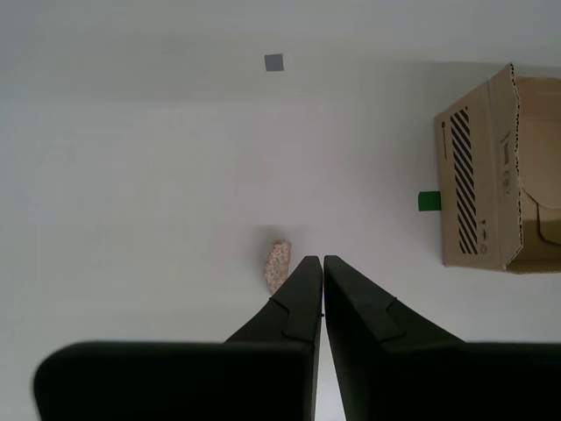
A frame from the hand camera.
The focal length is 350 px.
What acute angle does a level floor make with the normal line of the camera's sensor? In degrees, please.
84

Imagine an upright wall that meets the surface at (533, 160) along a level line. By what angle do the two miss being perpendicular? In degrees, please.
2

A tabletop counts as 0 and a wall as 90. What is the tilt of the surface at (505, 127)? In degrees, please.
84

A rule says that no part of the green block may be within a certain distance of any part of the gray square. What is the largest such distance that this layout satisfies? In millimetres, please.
238

